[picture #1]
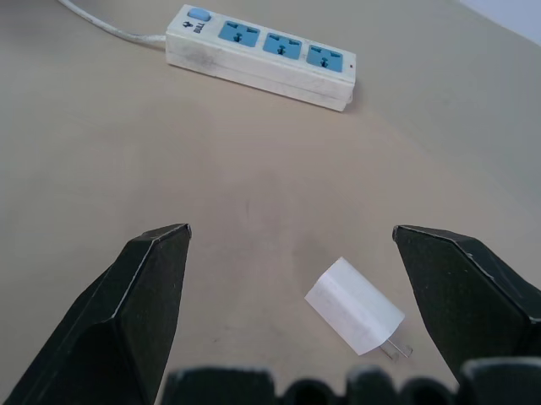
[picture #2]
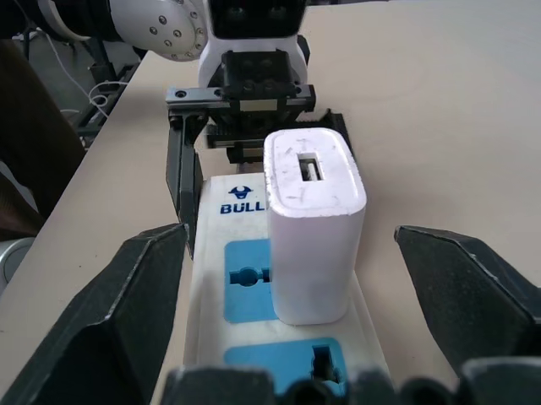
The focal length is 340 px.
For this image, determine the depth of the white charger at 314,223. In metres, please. 0.077 m
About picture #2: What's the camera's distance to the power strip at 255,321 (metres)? 0.101 m
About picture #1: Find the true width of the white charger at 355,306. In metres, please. 0.050 m
